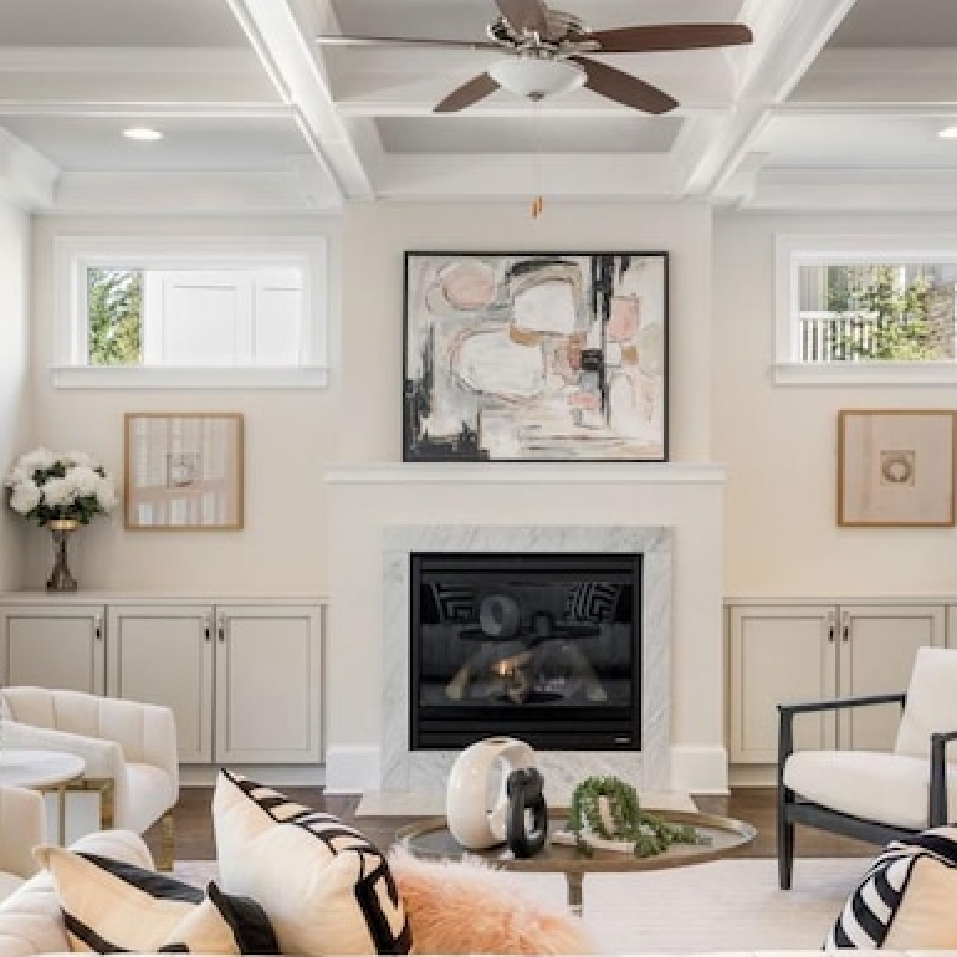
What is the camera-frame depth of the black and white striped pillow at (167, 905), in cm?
210.5
